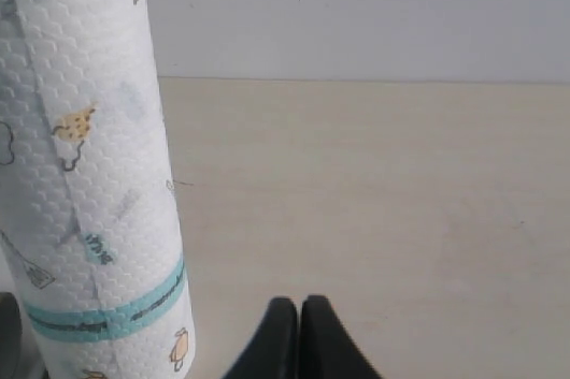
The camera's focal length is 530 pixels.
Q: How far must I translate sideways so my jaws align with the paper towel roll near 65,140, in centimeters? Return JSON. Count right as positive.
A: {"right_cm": -8.8}
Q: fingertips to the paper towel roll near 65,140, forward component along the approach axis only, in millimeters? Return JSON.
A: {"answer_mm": 95}
